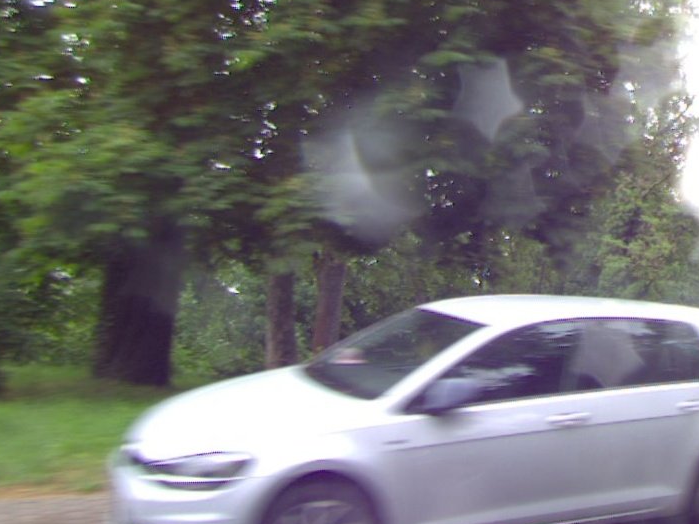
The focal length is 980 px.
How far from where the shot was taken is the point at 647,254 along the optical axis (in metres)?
42.4

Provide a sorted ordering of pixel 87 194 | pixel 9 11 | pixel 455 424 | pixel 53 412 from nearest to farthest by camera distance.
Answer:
1. pixel 455 424
2. pixel 53 412
3. pixel 87 194
4. pixel 9 11

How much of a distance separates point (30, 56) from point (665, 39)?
8.21 m

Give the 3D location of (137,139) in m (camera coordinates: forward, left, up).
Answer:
(10.87, 2.08, 1.21)

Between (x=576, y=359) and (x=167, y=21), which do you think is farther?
(x=167, y=21)

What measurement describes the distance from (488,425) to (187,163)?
6.50 meters

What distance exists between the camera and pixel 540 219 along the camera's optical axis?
1004cm

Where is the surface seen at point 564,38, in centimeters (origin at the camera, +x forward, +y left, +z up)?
(1001, -223, 224)

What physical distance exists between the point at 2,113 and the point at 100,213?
158 cm

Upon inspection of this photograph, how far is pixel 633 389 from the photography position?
18.6 feet

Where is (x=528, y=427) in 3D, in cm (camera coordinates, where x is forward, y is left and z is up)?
(540, -99, -89)

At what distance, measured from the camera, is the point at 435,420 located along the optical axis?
5.25 metres

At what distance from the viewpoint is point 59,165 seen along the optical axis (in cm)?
1104

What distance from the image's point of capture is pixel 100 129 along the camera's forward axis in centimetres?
1119

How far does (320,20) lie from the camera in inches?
384

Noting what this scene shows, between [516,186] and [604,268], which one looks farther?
[604,268]

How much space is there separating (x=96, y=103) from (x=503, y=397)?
835cm

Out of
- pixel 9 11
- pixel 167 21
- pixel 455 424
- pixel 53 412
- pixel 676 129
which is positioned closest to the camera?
pixel 455 424

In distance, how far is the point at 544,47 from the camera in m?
9.07

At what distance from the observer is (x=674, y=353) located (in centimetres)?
586

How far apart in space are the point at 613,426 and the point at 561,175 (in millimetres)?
4504

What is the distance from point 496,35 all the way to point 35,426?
5596 millimetres

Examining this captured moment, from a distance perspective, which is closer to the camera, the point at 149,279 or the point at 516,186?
the point at 516,186
